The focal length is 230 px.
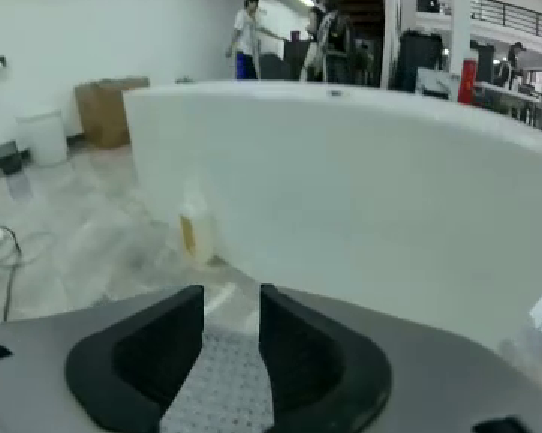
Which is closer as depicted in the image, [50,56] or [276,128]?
[276,128]

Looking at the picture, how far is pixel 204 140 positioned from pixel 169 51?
3.039m

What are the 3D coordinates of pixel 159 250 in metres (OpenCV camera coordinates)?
(-0.417, 0.143, 0.801)

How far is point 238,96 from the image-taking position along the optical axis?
42.5cm

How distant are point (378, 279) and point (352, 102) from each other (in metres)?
0.361

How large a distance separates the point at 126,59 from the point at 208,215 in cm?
274.6

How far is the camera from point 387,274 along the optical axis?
18.21 inches

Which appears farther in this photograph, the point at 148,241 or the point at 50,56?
the point at 50,56

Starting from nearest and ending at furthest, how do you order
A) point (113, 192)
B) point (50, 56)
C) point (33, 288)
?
point (33, 288), point (113, 192), point (50, 56)

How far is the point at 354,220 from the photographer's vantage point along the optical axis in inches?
17.42

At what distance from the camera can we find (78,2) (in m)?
1.164

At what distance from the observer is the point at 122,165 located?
1419 mm

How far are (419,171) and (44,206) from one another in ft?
5.311

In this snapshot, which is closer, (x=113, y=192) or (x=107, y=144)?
(x=113, y=192)

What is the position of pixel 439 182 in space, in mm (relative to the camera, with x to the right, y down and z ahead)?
(264, -43, 320)

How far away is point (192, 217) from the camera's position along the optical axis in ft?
2.148

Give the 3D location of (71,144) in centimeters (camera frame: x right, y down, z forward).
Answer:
(-220.4, -72.2, 182.8)

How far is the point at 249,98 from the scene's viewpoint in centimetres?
41.5

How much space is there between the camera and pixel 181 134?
1.923ft

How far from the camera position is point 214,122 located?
49.9 centimetres

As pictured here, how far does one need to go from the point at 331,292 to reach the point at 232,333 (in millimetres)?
277

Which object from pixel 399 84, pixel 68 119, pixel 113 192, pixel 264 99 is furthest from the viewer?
pixel 399 84

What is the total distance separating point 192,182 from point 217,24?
3.796 metres
